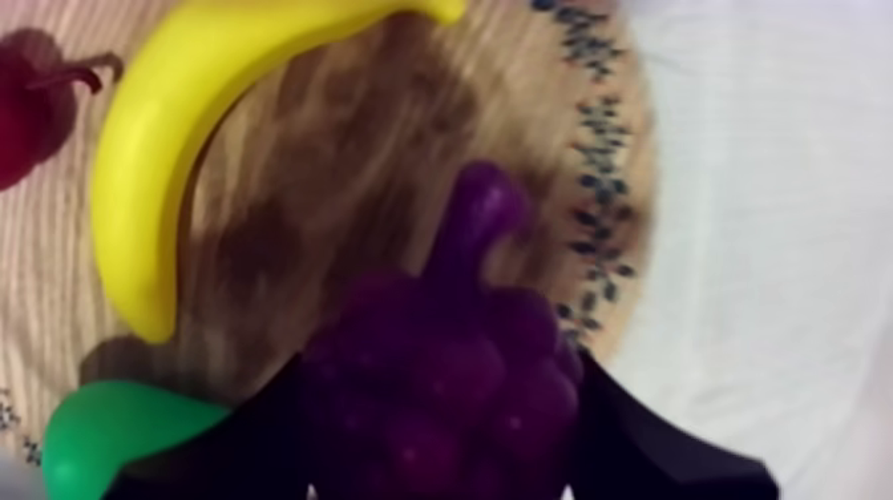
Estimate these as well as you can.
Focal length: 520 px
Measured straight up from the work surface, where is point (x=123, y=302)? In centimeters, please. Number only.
2.8
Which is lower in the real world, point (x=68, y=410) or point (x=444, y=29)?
point (x=444, y=29)
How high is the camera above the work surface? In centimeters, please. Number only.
16.5
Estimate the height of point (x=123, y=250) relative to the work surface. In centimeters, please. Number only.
3.2
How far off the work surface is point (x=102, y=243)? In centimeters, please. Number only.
3.3
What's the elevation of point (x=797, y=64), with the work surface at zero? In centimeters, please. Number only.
0.0
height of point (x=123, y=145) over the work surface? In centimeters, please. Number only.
3.5
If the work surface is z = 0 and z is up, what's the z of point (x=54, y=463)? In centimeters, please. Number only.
5.2
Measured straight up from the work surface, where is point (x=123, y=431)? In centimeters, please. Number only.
4.4
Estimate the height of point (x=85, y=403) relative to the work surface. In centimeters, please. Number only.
3.7
